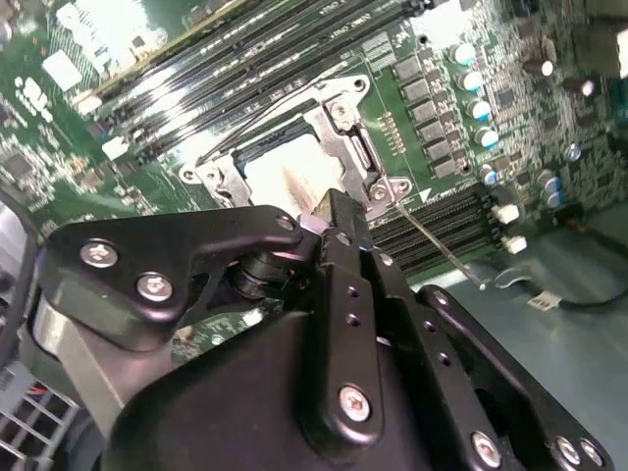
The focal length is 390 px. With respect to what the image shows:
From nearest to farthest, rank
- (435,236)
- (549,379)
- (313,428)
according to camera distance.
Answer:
(313,428)
(549,379)
(435,236)

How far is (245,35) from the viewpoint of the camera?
0.17m

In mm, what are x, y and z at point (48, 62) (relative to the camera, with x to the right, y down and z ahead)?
(-118, -77, 172)

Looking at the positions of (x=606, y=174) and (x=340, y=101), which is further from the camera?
(x=606, y=174)

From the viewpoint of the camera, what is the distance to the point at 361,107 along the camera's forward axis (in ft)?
0.60

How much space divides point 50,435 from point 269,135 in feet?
0.76

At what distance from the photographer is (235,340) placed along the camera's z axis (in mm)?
75

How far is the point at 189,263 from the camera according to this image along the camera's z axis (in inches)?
3.16

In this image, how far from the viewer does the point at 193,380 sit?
0.202 ft

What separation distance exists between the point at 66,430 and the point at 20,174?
16.8 cm

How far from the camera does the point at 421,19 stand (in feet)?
0.54

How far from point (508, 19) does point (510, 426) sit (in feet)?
0.53

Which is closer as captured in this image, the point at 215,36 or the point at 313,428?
the point at 313,428

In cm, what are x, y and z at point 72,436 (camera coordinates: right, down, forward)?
(-17.1, 14.4, 27.3)

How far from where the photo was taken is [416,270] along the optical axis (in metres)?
0.23

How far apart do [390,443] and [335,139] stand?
0.14 m

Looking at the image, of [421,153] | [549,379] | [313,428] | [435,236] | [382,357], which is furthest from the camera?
[435,236]

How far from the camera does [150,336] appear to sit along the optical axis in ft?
0.22

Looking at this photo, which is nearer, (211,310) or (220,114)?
(211,310)

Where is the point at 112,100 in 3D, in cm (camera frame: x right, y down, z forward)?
(-8.9, -5.9, 17.2)

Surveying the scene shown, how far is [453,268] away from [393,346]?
15.0 cm

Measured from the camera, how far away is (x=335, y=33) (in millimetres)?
166

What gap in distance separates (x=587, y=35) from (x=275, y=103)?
136 millimetres
